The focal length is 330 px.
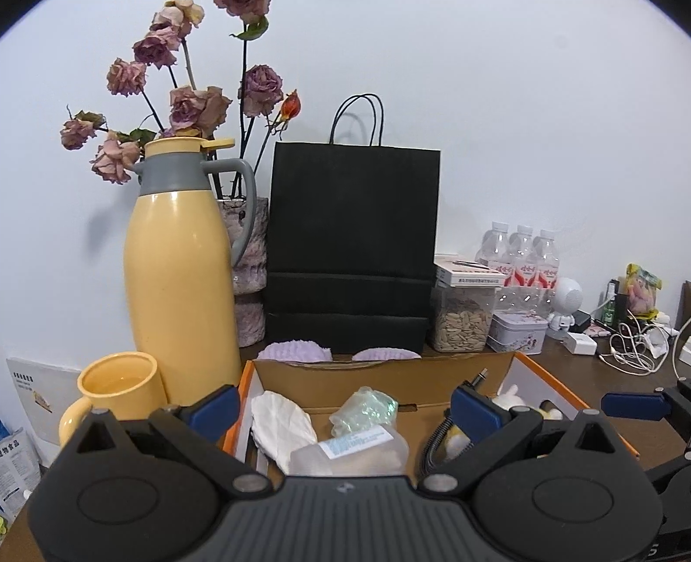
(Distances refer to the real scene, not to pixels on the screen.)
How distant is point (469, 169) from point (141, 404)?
2.077 ft

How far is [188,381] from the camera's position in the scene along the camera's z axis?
1.077 ft

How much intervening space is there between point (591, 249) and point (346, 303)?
24.43 inches

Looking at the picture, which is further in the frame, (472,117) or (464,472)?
(472,117)

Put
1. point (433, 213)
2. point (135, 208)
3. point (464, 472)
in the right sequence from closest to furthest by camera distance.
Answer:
1. point (464, 472)
2. point (135, 208)
3. point (433, 213)

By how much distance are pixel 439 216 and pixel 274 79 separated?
0.38 metres

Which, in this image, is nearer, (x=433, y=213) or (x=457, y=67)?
(x=433, y=213)

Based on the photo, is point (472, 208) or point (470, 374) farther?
point (472, 208)

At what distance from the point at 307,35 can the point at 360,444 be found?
0.66 metres

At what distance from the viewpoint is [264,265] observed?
499mm

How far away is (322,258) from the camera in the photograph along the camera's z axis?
485 millimetres

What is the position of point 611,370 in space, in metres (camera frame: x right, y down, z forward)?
(0.505, 0.153, 0.439)

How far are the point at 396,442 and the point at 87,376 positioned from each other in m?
0.32

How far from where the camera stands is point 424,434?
0.32 m

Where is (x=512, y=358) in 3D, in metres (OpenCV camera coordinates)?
(0.215, 0.095, 0.368)

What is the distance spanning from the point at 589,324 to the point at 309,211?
0.68m

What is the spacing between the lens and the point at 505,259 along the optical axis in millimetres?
571

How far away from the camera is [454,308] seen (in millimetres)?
502

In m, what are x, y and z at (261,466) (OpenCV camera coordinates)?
(-0.074, 0.159, 0.241)

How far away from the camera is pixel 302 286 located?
49.0cm

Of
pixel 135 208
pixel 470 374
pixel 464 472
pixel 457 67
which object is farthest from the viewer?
pixel 457 67

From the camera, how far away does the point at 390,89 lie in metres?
0.52

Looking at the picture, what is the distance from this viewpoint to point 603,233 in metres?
0.61
